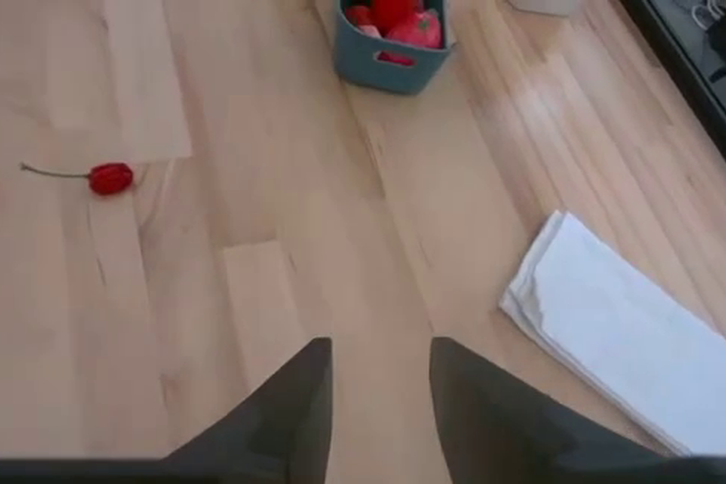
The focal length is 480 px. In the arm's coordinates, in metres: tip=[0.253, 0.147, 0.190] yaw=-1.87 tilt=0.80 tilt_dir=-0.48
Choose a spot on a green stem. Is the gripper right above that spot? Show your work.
Green stem: pixel (24, 165)
Going straight down, the gripper lands at: (295, 438)
Error right in the image ≈ -0.195 m
Error up in the image ≈ 0.171 m
Image right, in the arm's axes = (cos(yaw), sin(yaw)) = (cos(-1.87), sin(-1.87)) = (-0.295, -0.956)
Image up, in the arm's axes = (-sin(yaw), cos(yaw)) = (0.956, -0.295)
Move = error right × image right + error up × image up = -0.195 × (-0.295, -0.956) + 0.171 × (0.956, -0.295) = (0.221, 0.136) m
Target = tip + move = (0.253, 0.147) + (0.221, 0.136) = (0.474, 0.283) m
Distance to move = √(0.221² + 0.136²) = 0.259 m
Lined up (within 0.02 m)? 0.259 ≥ 0.02, so no
